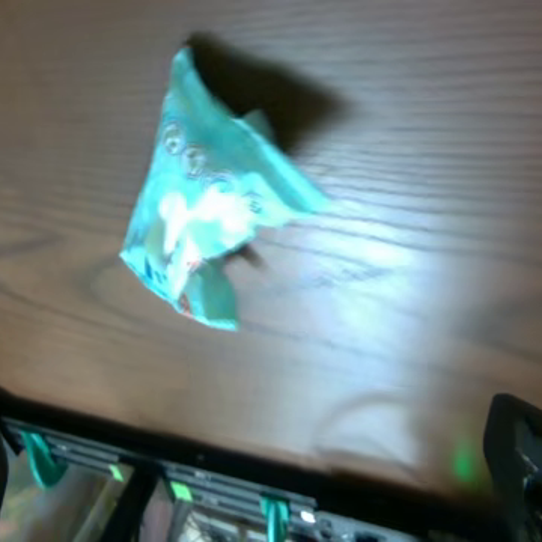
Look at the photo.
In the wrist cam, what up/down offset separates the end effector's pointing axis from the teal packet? 2.1 cm up
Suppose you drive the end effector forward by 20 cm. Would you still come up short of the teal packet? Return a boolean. False
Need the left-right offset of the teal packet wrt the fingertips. 0.2 cm to the left
